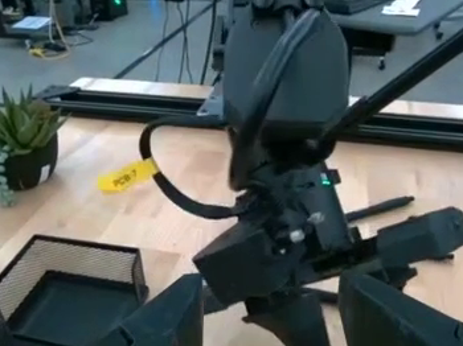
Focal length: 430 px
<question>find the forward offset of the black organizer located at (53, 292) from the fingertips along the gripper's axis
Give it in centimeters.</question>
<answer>Roughly 23.9 centimeters</answer>
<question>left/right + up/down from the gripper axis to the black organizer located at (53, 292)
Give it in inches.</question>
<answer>Left by 6.6 inches and down by 5.7 inches</answer>
